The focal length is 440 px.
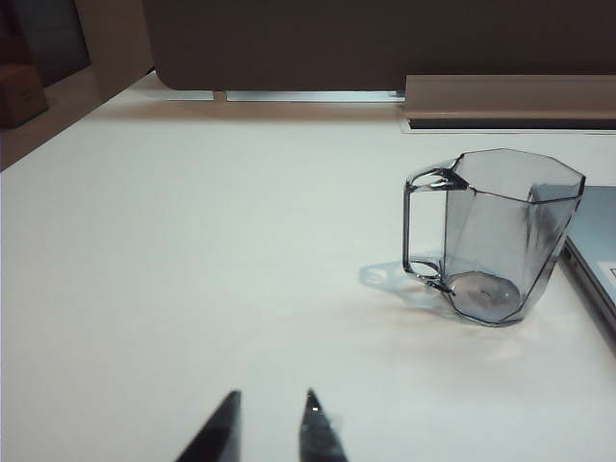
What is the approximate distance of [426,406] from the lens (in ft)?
0.829

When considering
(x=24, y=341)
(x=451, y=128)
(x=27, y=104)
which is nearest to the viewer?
(x=24, y=341)

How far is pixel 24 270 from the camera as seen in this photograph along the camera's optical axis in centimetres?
36.9

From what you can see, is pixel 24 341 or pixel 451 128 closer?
pixel 24 341

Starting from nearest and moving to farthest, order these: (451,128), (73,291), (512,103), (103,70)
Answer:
(73,291) < (451,128) < (512,103) < (103,70)

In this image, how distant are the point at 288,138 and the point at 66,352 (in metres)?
0.410

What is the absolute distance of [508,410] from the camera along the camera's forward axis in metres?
0.250

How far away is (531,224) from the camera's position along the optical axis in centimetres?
25.2

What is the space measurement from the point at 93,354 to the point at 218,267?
0.371 feet

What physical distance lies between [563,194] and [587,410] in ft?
0.414

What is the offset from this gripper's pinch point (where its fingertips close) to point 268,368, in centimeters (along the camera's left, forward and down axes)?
(2.1, 18.4, 4.9)

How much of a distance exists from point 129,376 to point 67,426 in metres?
0.041

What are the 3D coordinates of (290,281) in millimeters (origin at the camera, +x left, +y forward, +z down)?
(21, 350, 40)

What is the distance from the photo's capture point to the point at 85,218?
43.9 cm

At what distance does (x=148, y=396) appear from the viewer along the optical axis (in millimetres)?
263

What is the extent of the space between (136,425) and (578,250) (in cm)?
33.5

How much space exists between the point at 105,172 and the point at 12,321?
0.255m

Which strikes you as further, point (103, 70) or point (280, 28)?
point (103, 70)

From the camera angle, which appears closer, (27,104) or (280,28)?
(280,28)

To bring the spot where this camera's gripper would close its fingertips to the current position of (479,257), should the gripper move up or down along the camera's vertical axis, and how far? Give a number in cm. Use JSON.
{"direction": "up", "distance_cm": 2.2}

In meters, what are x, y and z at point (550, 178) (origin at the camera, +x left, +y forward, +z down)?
(-0.149, 0.280, -0.034)

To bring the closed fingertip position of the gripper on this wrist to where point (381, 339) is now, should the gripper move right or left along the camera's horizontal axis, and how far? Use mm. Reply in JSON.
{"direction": "right", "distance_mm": 54}

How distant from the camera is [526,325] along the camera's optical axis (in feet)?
1.002

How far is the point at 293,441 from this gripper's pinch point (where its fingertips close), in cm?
16.0

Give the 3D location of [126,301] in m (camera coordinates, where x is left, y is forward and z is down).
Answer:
(0.145, 0.335, 0.053)

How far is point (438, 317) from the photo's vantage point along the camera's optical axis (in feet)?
1.029

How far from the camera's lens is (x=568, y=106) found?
2.283 ft
